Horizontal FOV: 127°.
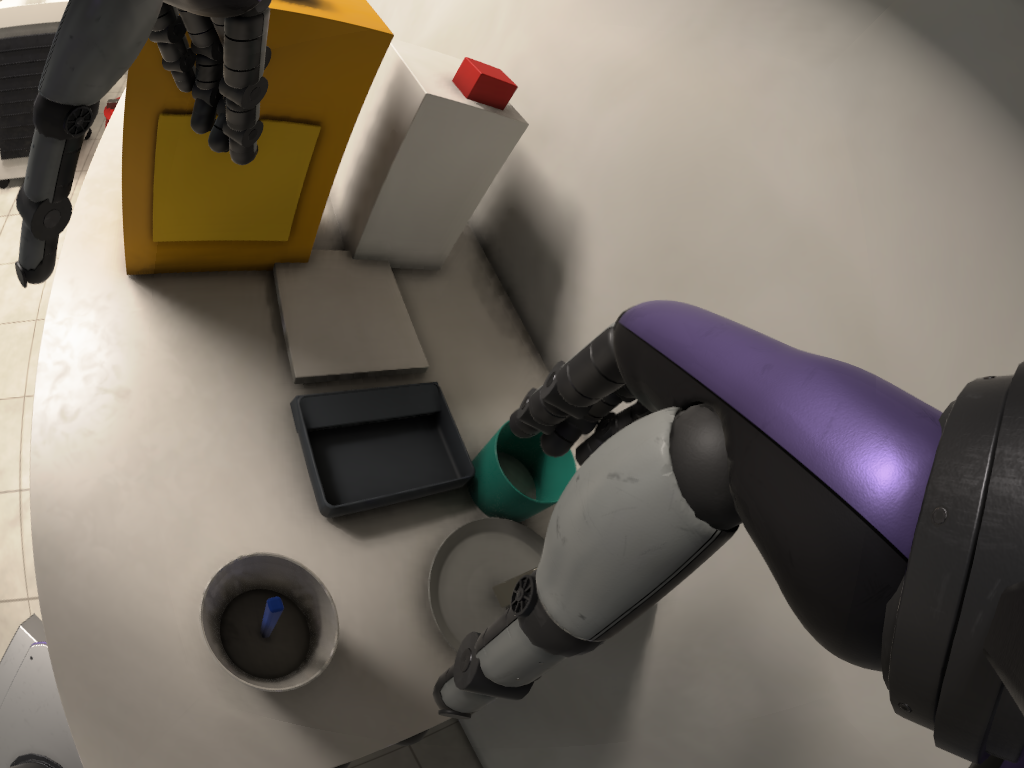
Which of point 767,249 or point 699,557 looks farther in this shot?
point 767,249

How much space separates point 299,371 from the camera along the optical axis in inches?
19.49

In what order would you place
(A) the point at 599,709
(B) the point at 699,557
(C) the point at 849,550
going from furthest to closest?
(A) the point at 599,709 > (B) the point at 699,557 > (C) the point at 849,550

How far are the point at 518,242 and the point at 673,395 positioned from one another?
2.225 feet

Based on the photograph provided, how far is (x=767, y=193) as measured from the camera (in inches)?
17.40

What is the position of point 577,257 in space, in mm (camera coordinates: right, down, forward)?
(99, -191, 677)

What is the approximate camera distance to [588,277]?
2.180 ft

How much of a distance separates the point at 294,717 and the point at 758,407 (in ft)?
1.422

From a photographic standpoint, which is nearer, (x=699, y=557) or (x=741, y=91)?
(x=699, y=557)

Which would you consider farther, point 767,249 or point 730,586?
point 730,586

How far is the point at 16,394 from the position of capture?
895mm

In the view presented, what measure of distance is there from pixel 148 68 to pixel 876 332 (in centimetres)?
75.5

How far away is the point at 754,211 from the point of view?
458mm

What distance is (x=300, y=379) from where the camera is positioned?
0.495 meters

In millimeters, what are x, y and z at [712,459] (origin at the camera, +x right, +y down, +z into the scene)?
(53, 20, 114)

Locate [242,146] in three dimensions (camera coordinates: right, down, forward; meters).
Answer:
(-0.217, -0.191, 0.296)

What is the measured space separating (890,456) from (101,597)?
51.0 centimetres

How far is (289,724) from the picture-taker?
29.8 cm

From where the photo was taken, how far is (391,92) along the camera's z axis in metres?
0.523

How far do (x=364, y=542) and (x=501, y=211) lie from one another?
61.1 centimetres

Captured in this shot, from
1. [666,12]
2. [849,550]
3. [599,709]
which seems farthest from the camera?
[599,709]

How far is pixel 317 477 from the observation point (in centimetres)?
42.0

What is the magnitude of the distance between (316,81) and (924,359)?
2.203 feet
